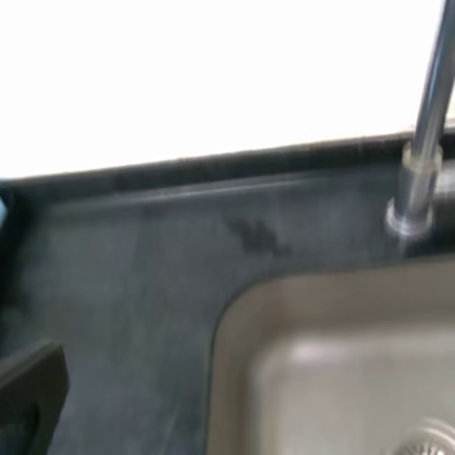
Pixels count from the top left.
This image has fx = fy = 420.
How far does the hand need to go straight ahead to be even with the faucet near <434, 119> (cm)?

29.7 cm.

which way to nudge the arm for the faucet near <434, 119>, left or right

Right.

